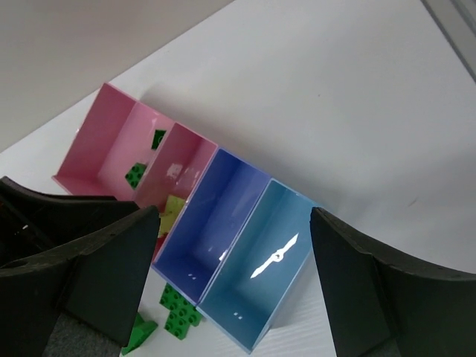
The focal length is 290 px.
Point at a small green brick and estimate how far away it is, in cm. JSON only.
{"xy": [177, 326], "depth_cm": 39.5}
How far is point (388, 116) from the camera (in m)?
0.347
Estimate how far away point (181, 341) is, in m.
0.398
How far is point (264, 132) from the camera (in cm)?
40.1
